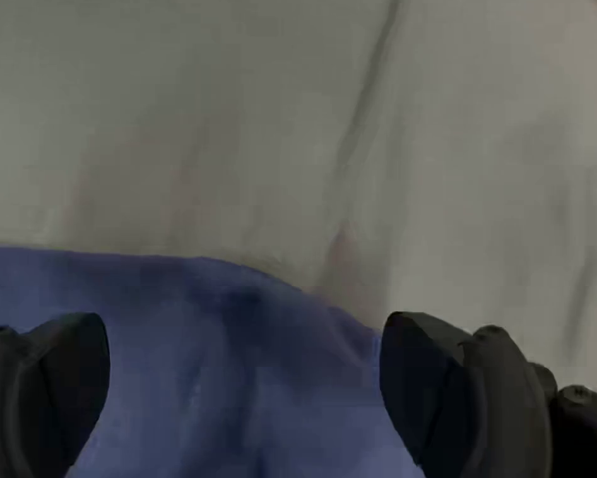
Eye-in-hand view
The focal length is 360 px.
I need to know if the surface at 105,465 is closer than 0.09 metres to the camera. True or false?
False.

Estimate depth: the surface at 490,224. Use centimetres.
17.6 centimetres.

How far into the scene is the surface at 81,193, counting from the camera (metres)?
0.161 metres.

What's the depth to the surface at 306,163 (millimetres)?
178 millimetres.

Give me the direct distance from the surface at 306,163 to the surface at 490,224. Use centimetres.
10.3 centimetres.

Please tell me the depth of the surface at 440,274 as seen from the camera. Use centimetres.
16.5 centimetres.

